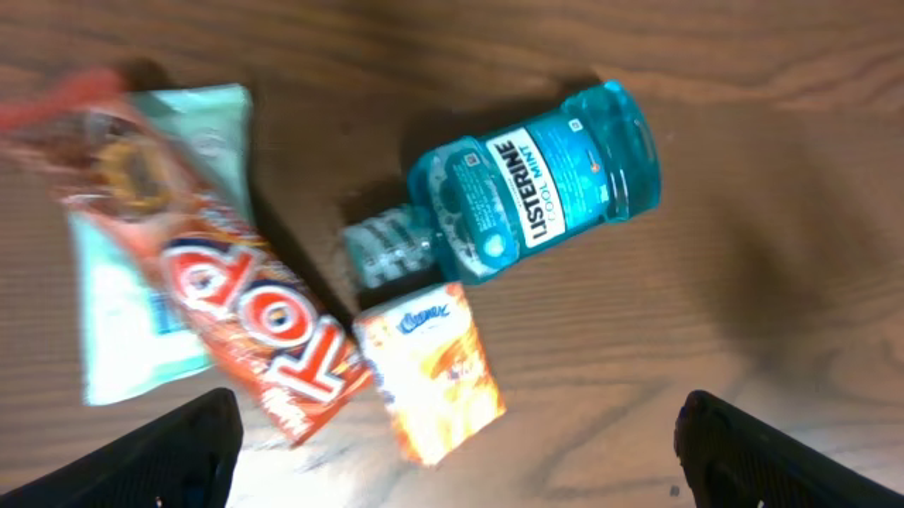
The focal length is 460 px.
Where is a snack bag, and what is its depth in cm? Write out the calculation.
Pixel: (415, 332)
Opposite edges: (404, 298), (458, 445)
Size in the image = √((458 - 404)² + (445 - 298)²) = 157 px
Real size ≈ 7.7 cm
Distance = focal length · real size / size in the image = 460 · 7.7 / 157 = 22.6 cm
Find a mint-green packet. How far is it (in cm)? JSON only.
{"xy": [143, 352], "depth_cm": 18.3}
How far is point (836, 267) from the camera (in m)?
0.34
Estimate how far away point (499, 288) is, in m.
0.26
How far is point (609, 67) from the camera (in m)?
0.28
